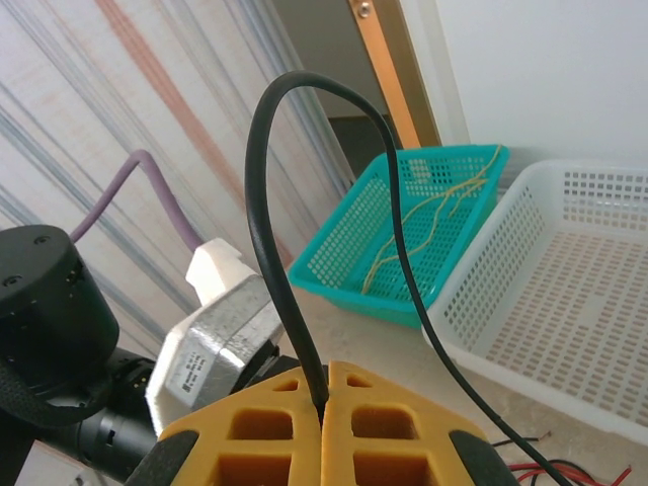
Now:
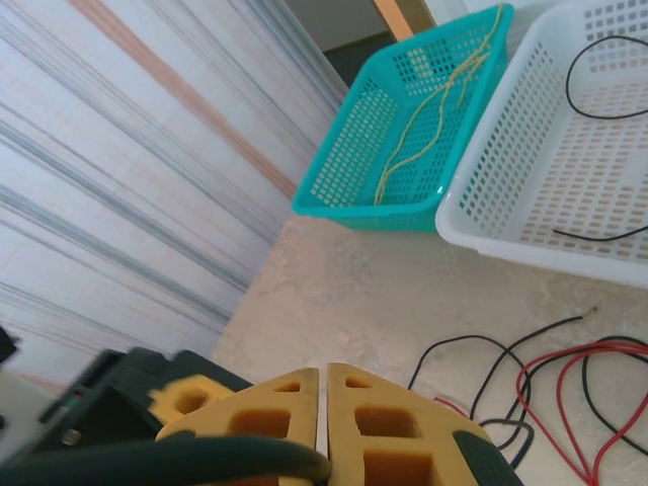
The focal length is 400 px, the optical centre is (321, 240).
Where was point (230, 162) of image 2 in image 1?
[233, 218]
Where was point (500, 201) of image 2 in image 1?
[477, 315]
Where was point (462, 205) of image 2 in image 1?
[446, 313]
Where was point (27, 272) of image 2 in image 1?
hidden
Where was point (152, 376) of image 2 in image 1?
moved
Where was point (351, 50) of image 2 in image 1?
[352, 124]
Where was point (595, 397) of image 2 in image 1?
out of view
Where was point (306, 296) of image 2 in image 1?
hidden
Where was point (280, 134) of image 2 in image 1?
[284, 200]
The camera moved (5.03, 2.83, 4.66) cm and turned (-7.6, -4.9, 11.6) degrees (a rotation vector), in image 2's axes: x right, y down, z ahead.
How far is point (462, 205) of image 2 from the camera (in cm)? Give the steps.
Match in image 1: (446, 313)
Lens distortion: small
With the camera's turn undone = (446, 313) rotated by (7.6, 4.9, -11.6) degrees = (490, 230)
Parallax in x = 490 − 462 = 28 px
Pixels from centre = 490 − 321 = 169 px
Depth = (focal length × move right − pixels from centre × move ahead) ÷ parallax = (400 × 5.03 − 169 × 4.66) ÷ 28 = (2012 − 787.54) ÷ 28 = 1224.46 ÷ 28 = 43.7 cm
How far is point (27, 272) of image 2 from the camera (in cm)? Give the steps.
Match in image 1: hidden, so can't triangulate
Depth ≈ 58.2 cm
